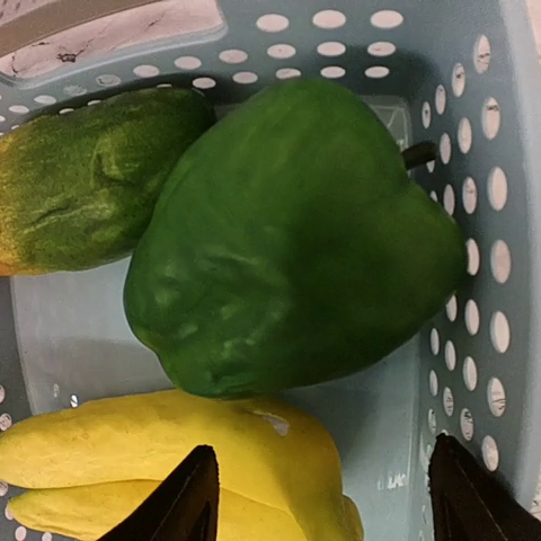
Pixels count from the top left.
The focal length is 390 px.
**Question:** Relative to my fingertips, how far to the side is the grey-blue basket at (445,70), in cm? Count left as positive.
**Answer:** -3.4

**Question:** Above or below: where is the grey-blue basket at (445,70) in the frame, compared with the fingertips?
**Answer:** above

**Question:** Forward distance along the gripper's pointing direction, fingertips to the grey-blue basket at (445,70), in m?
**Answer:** 0.045

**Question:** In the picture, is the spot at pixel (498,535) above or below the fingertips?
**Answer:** below

